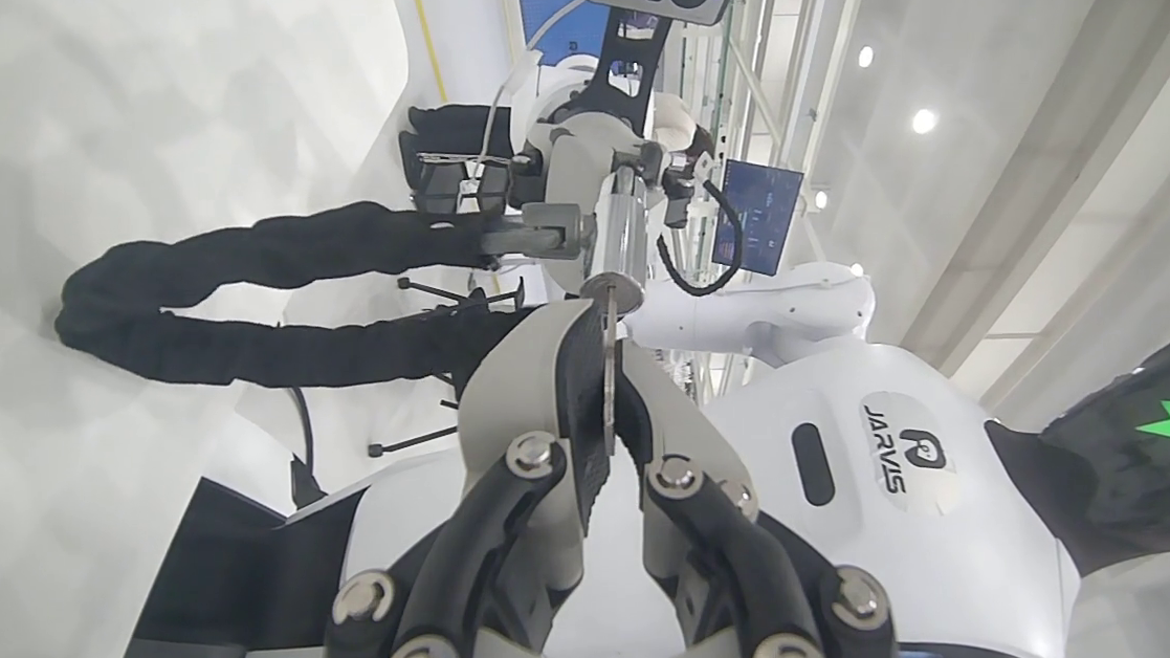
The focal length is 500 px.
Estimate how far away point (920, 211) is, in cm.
404.5
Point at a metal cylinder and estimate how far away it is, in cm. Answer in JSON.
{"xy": [619, 265], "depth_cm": 14.1}
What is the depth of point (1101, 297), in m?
3.425
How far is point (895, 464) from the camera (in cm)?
35.7
